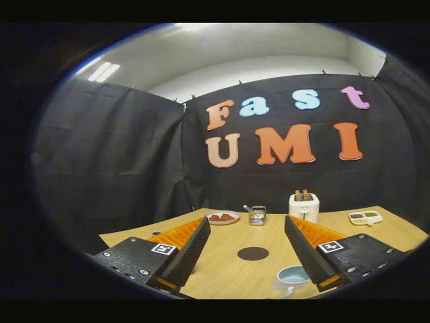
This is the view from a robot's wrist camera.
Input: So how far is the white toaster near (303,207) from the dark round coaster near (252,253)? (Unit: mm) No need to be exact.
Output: approx. 302 mm
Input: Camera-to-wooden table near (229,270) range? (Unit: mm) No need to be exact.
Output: approx. 337 mm
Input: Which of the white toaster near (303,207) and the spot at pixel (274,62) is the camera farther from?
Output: the spot at pixel (274,62)
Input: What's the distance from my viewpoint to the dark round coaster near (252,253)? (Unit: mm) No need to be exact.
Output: approx. 417 mm
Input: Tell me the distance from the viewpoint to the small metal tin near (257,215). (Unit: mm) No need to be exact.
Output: approx. 717 mm
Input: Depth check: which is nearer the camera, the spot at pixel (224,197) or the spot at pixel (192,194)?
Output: the spot at pixel (224,197)
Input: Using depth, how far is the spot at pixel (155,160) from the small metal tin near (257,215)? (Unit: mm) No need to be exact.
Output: approx. 1021 mm
